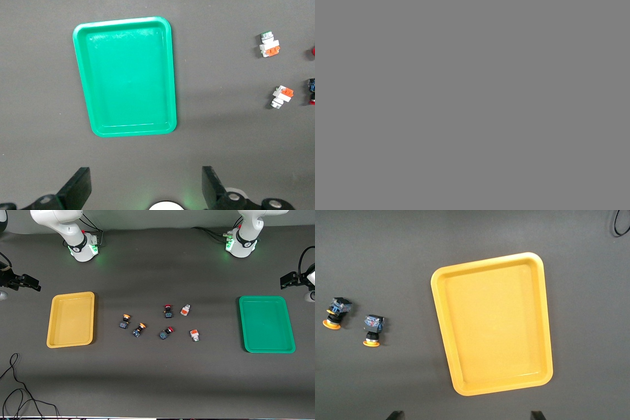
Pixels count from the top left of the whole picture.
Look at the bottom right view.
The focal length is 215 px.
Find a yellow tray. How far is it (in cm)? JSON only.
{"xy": [492, 323], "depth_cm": 55.2}
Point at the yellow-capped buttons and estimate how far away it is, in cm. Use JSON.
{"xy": [336, 312], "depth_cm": 52.7}
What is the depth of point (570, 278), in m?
0.519
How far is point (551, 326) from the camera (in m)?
0.550
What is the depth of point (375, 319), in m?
0.539
